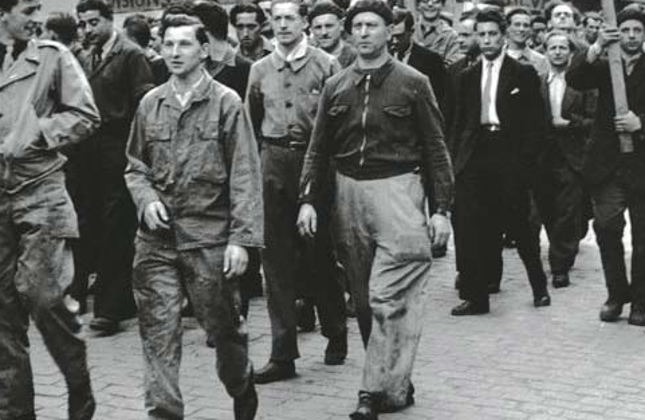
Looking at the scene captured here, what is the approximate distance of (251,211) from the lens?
6.58 metres

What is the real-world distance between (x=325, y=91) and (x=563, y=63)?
5198mm

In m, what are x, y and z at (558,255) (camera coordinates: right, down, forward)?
(1.90, 0.36, 11.52)

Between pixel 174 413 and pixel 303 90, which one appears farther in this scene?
pixel 303 90

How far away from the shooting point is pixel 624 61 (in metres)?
10.1

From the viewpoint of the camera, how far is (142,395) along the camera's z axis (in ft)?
24.7

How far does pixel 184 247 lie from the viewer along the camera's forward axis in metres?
6.61

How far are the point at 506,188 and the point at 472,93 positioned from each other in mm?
748

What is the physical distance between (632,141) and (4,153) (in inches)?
189

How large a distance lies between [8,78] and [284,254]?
2267 millimetres

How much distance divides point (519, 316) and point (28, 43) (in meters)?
4.59

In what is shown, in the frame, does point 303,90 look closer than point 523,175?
Yes

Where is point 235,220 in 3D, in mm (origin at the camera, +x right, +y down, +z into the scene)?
(-405, 50, 6584)

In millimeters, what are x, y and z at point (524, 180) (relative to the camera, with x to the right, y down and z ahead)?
(1495, -220, 10538)

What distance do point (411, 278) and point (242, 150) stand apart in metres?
1.11

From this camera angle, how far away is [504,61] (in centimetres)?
1058

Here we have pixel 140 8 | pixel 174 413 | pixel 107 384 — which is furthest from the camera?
pixel 140 8

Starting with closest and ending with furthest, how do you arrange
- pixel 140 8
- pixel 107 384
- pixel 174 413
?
pixel 174 413, pixel 107 384, pixel 140 8

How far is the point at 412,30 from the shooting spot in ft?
34.1

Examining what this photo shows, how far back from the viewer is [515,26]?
12222 millimetres

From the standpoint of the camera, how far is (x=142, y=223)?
21.9ft

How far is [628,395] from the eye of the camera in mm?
7629

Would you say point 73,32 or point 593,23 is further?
point 593,23
